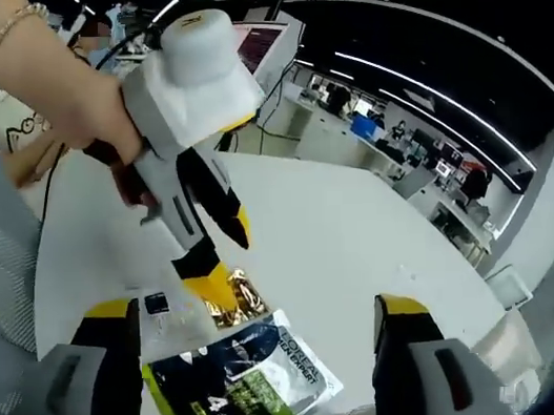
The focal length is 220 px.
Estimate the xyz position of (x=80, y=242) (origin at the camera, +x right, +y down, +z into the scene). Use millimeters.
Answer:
(-227, 43, 181)

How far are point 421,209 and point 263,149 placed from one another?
80.95 inches

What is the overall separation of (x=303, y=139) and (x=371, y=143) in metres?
0.957

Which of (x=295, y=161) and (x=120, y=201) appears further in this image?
(x=295, y=161)

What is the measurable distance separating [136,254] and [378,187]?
90.2cm

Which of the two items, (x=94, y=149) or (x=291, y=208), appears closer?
(x=94, y=149)

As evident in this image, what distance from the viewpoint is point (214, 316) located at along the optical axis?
0.652ft

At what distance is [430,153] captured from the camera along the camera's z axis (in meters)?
4.062

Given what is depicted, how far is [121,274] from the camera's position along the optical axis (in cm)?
18.4

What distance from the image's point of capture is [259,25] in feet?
1.649

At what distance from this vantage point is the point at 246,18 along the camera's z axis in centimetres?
342.6

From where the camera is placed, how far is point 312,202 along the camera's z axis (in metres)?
0.502

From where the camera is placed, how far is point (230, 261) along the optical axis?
27.1cm

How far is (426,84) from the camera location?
131.33 inches

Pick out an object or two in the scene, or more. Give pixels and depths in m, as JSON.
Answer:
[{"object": "table", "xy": [344, 233], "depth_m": 0.441}]

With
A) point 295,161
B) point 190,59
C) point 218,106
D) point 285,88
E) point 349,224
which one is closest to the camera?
point 190,59

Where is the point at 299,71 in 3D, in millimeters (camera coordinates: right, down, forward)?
(615, -3339, 4759)

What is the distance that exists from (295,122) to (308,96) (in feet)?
2.970
